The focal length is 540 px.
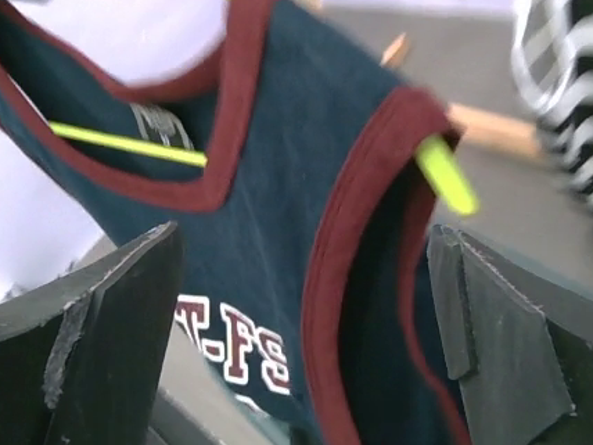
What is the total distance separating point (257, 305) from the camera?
1.000 feet

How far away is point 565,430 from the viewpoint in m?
0.075

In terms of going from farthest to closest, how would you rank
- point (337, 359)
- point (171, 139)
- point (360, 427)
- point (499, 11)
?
point (499, 11), point (171, 139), point (360, 427), point (337, 359)

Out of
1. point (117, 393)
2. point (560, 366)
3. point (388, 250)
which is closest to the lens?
point (560, 366)

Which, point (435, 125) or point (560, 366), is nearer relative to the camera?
point (560, 366)

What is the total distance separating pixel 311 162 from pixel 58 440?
0.129 m

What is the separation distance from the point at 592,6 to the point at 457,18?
2.014ft

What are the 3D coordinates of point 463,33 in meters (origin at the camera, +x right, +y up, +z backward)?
(0.253, 0.285, -0.792)

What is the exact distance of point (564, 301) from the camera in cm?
9.2

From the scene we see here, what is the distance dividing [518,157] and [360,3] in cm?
48.7

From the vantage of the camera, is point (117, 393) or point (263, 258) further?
point (263, 258)

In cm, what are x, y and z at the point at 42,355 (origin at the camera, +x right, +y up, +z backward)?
(-3.6, -1.9, -8.0)

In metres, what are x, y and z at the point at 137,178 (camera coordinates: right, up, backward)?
(-0.087, 0.025, -0.301)

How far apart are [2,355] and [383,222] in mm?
154

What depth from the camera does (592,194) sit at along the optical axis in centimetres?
39.3

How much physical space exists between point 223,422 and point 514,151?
0.444m

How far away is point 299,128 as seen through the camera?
188 millimetres

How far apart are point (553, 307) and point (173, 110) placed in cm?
22.5

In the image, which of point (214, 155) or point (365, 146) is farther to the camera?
point (214, 155)

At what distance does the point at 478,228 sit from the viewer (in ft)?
1.932

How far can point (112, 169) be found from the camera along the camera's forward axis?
309 mm

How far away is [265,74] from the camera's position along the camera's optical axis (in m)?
0.183

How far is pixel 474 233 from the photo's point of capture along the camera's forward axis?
58.7cm
